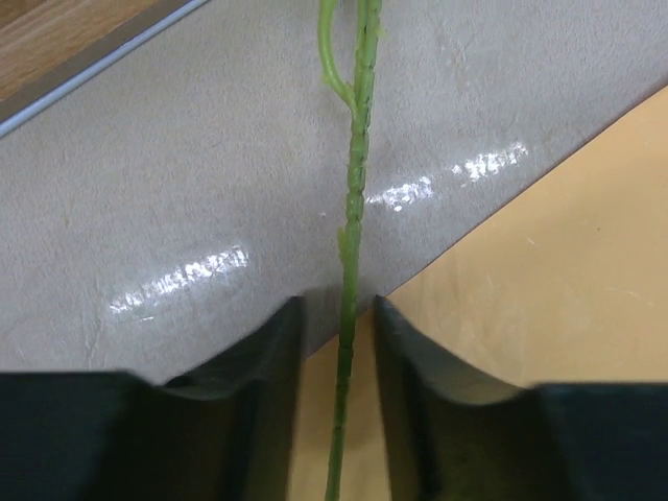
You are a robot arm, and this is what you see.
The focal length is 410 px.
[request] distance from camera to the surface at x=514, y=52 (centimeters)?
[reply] 14.8cm
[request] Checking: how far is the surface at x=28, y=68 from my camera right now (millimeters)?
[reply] 140mm
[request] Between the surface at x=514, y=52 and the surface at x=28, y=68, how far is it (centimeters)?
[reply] 17.1cm
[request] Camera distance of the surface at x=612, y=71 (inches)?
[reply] 5.8in
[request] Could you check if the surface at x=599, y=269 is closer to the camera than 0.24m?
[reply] Yes
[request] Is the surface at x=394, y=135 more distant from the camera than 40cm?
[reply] No
